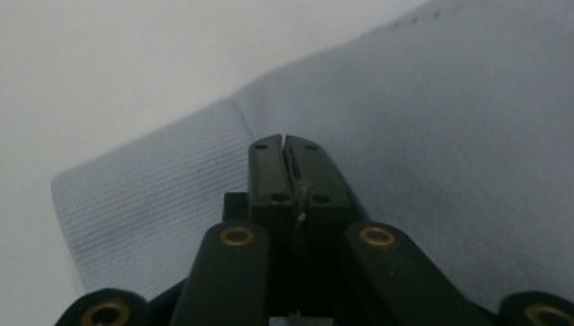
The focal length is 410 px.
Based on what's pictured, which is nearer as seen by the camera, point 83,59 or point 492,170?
point 492,170

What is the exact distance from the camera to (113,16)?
0.163 meters

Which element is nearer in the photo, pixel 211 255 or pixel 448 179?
pixel 211 255

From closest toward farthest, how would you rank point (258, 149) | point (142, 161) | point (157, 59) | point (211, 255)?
point (211, 255), point (258, 149), point (142, 161), point (157, 59)

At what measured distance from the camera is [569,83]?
139 mm

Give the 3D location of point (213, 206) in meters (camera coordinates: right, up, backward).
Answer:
(-0.021, -0.012, -0.116)

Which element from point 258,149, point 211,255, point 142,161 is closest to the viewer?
point 211,255

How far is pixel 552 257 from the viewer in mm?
111

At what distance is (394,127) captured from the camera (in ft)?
0.433

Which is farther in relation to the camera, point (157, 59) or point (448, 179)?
point (157, 59)

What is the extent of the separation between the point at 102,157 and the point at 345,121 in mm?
83

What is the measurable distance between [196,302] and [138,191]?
6.6 cm

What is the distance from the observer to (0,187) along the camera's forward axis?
0.136m

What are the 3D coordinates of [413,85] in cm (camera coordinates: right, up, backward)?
(4.1, 2.6, -14.0)

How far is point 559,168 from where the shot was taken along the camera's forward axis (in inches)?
4.89

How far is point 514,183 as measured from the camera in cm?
12.3

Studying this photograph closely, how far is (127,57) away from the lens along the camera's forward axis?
0.511 ft

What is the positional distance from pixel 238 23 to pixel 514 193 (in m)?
0.112

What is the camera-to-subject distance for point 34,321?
0.120m

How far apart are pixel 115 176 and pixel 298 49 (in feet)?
0.269

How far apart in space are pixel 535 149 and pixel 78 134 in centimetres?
15.0

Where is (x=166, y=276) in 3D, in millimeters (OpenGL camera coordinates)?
(-32, -30, -108)

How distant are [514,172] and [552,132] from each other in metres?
0.019
